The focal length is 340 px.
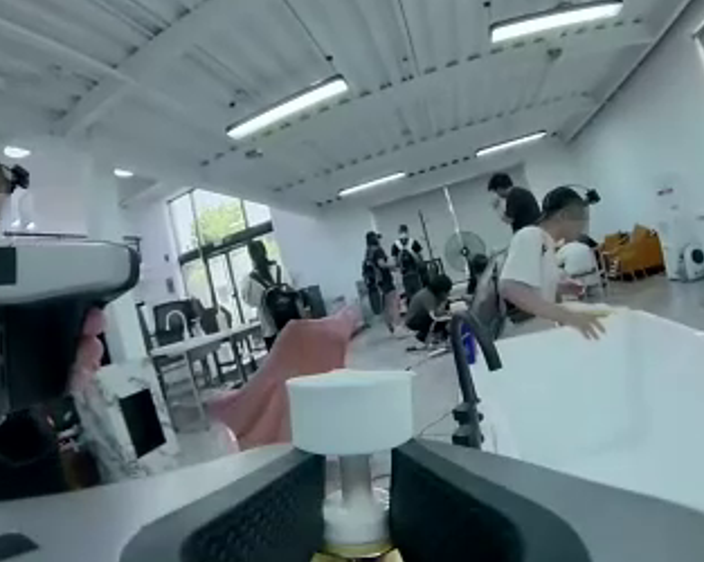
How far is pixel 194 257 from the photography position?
540.3 centimetres

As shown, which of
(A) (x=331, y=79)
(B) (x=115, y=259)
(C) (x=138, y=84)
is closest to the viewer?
(B) (x=115, y=259)

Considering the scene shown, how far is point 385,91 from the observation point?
10.863 feet

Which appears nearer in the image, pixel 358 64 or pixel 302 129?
pixel 358 64

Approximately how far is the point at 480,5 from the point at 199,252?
16.739 ft

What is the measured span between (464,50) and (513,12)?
2.013 feet

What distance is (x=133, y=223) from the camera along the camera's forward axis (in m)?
5.465

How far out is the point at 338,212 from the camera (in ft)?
17.110

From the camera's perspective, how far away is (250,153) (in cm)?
342.8

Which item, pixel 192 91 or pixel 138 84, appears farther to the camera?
pixel 192 91

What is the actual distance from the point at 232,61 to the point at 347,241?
3211mm

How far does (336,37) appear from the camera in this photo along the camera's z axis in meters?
2.377

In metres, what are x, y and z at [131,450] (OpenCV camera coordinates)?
(-1.453, 1.120, 1.903)

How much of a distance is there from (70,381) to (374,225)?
509.9 centimetres

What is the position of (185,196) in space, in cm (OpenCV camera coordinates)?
(-280.1, -140.4, 531.9)

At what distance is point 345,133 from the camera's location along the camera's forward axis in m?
4.131

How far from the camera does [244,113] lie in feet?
10.446
